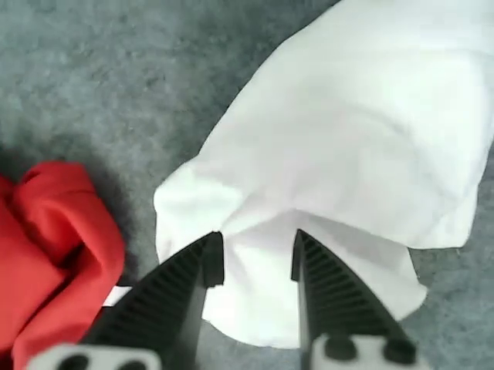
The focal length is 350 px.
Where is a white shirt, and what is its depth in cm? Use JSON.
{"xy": [347, 131], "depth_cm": 18.6}
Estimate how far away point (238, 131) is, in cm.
19.0
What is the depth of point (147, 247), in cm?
22.3
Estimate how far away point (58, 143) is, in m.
0.206
